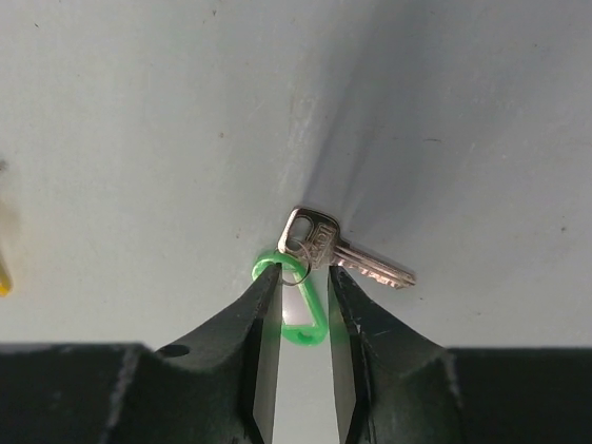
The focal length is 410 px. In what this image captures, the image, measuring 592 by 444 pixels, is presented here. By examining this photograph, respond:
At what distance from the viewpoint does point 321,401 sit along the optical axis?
0.207 m

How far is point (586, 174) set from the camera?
122 mm

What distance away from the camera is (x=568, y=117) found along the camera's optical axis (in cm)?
11.7

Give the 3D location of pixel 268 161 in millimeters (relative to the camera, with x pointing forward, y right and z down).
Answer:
(149, -10, -21)

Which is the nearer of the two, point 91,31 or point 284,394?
point 91,31

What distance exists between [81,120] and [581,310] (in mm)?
199

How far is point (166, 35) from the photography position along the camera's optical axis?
0.447ft

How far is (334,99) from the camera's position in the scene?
13.2cm

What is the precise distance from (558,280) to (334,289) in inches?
3.34

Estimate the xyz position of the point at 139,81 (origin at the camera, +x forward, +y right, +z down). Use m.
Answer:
(0.146, -0.055, -0.049)

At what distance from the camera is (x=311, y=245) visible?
6.25 inches

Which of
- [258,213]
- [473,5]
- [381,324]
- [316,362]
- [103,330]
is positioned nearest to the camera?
[381,324]

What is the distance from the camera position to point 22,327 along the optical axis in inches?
9.35

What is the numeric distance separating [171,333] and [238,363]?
0.507 ft

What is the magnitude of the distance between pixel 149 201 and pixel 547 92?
0.479 ft

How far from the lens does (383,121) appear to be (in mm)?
131

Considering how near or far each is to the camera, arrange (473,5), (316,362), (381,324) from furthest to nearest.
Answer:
(316,362) → (473,5) → (381,324)

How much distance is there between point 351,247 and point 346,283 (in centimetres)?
3.7

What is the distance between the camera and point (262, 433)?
8.7 centimetres

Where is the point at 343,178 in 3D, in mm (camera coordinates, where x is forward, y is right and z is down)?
(144, 17, -15)

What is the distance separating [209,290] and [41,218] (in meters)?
0.084

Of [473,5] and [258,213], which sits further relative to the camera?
[258,213]
